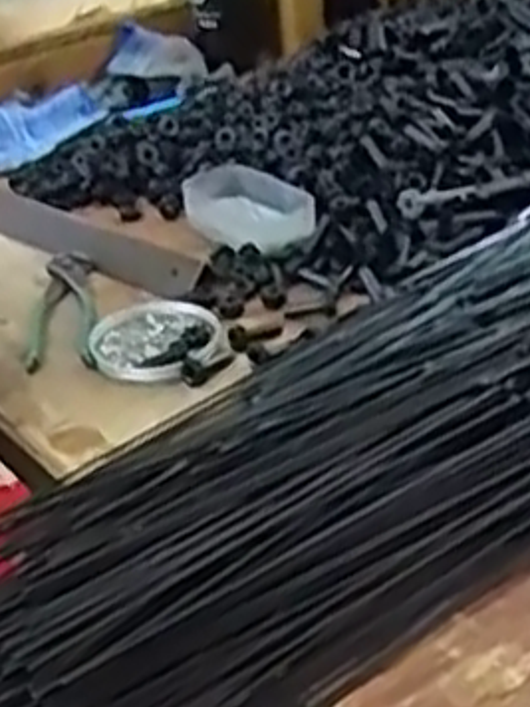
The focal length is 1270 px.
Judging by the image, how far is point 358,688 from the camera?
591 mm

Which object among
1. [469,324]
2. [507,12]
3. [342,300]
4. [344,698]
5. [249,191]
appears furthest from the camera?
[507,12]

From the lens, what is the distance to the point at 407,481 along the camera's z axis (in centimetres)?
65.4

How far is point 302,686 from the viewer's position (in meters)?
0.59

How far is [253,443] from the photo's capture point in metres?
0.69

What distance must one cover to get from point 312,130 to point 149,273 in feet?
0.71

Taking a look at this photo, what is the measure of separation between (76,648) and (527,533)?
0.23 meters

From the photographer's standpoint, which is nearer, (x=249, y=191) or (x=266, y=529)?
(x=266, y=529)

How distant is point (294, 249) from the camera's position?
94.5cm

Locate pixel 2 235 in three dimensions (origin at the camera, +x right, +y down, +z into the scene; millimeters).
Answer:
(-220, -99, 1049)

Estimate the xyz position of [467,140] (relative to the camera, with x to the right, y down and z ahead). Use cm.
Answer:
(16.4, -17.5, 105.2)

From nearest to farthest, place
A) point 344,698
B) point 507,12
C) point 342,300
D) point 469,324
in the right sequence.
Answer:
point 344,698, point 469,324, point 342,300, point 507,12

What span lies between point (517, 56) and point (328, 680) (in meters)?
0.72

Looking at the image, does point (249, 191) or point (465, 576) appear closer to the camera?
point (465, 576)

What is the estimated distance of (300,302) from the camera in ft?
2.96

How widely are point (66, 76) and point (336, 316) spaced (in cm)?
53.2

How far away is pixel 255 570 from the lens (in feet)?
2.04

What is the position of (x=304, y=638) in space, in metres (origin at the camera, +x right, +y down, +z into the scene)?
(0.018, 0.134, 0.604)

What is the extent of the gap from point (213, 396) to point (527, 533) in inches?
9.03

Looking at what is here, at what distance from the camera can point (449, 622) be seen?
0.62 m

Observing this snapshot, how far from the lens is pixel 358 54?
121.9 centimetres

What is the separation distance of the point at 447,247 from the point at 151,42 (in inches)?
19.63

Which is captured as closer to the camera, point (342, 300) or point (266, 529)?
point (266, 529)
